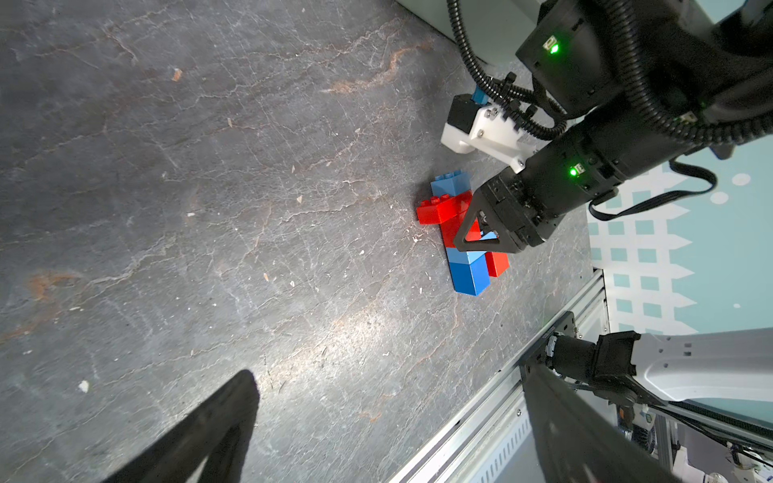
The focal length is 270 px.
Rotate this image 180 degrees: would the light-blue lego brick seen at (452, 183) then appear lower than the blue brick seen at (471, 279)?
Yes.
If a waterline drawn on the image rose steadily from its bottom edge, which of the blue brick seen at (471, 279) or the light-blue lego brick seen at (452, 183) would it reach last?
The light-blue lego brick.
